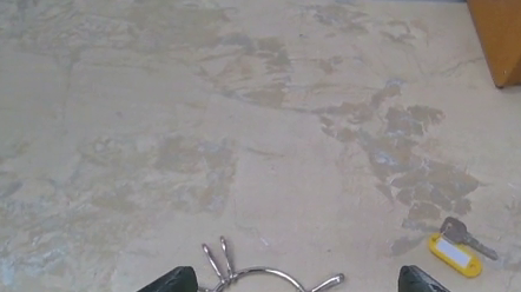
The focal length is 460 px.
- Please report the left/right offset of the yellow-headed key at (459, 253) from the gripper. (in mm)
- 125 mm right
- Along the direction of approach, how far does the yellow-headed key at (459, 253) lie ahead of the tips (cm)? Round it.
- 15 cm
